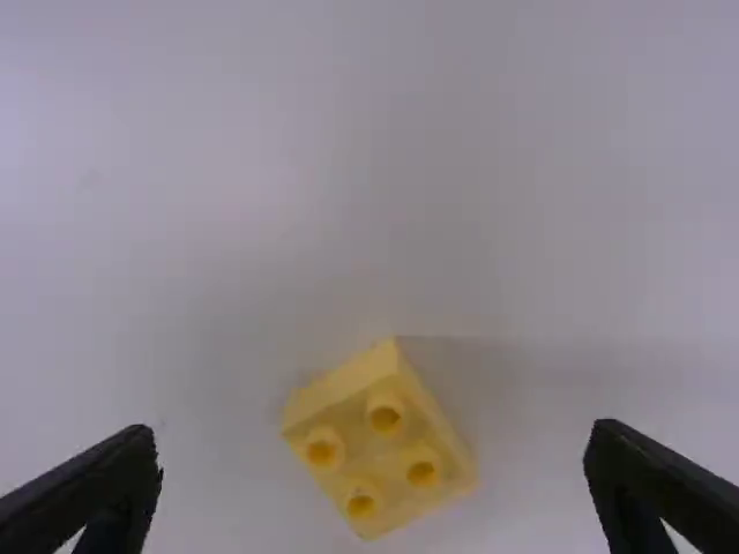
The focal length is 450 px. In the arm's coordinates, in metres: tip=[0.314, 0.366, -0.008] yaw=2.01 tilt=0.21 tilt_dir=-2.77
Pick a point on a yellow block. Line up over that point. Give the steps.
Yellow block: pixel (387, 447)
Spot straight below the gripper: (373, 437)
Gap right in the picture: about 0.003 m
Gap up in the picture: about -0.003 m
Picture right, in the arm's axes = (cos(yaw), sin(yaw)) = (cos(2.01), sin(2.01)) = (-0.425, 0.905)
Picture up, in the arm's axes = (-sin(yaw), cos(yaw)) = (-0.905, -0.425)
Move = gap right * picture right + gap up * picture up = 0.003 * (-0.425, 0.905) + (-0.003) * (-0.905, -0.425) = (0.001, 0.004) m
Goal = tip + move = (0.314, 0.366) + (0.001, 0.004) = (0.315, 0.370) m
Length of the move = sqrt(0.001^2 + 0.004^2) = 0.004 m
Lined up before the move (within 0.02 m)? 0.004 < 0.02, so yes
